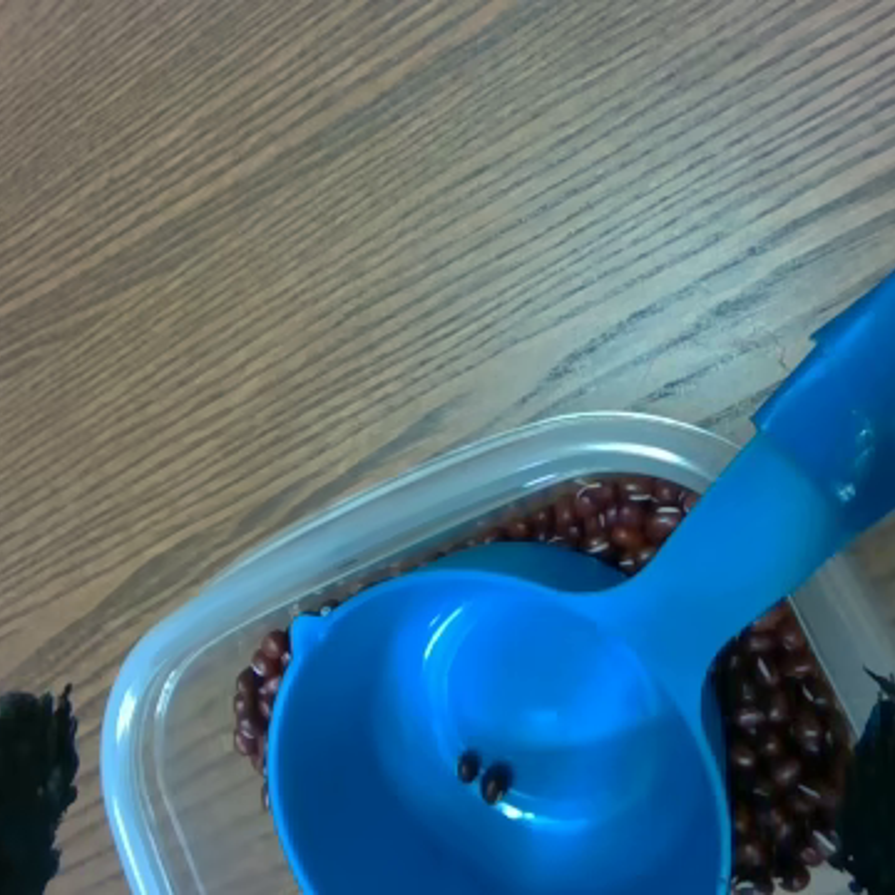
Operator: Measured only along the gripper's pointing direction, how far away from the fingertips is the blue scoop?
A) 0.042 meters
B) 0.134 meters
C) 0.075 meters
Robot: C)
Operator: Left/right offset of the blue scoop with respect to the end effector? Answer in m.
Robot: 0.007 meters right
